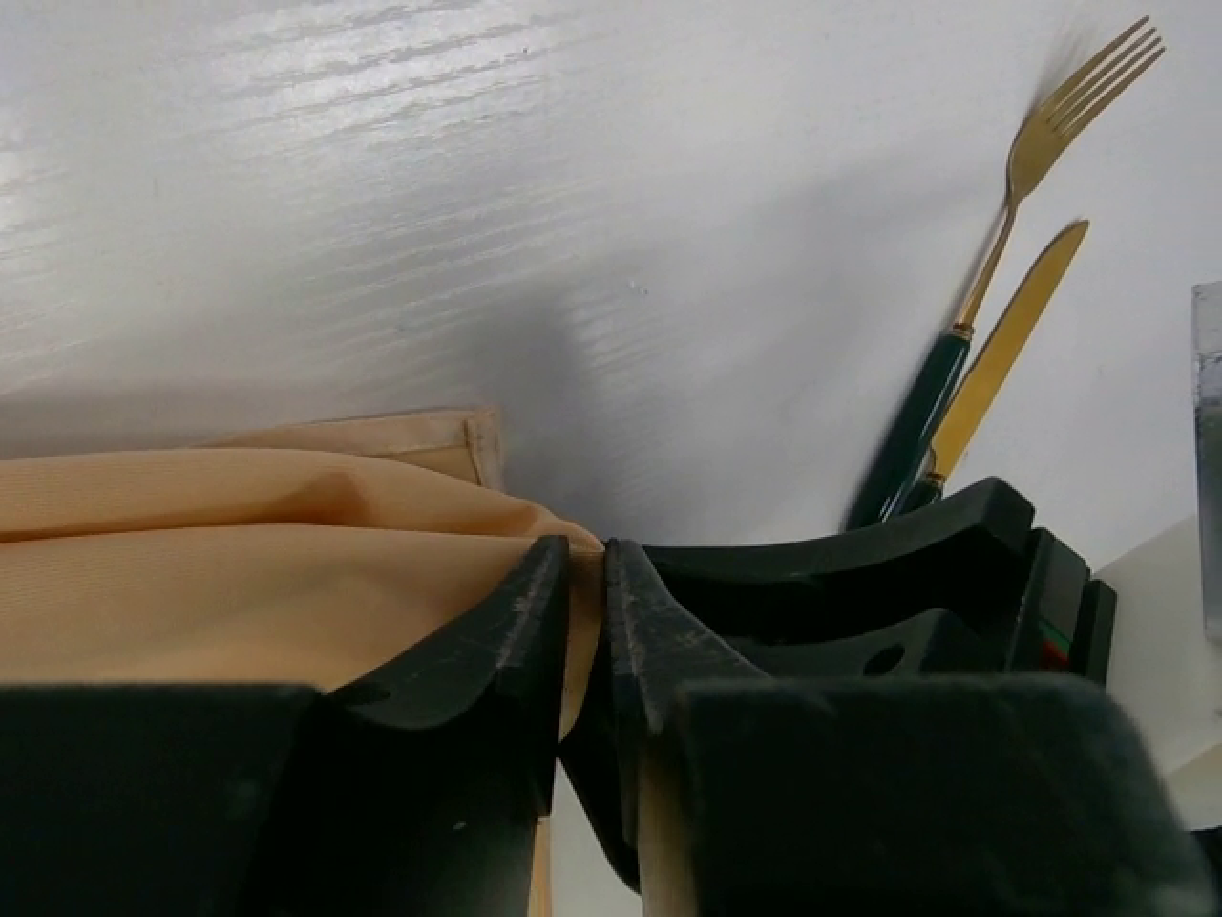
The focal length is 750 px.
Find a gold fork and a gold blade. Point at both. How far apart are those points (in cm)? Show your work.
Gold fork: at (1075, 104), depth ≈ 24.8 cm
Gold blade: at (1037, 287), depth ≈ 27.6 cm
Offset in the image plane ≈ 5.5 cm
Depth offset = 27.6 - 24.8 = 2.8 cm
Total distance = √(offset in the image plane² + depth offset²) = √(5.5² + 2.8²) = 6.2 cm
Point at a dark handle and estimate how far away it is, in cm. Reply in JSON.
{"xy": [909, 434], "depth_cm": 26.5}
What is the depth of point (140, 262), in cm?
13.4
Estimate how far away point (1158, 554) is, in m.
0.125
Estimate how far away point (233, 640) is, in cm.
15.3
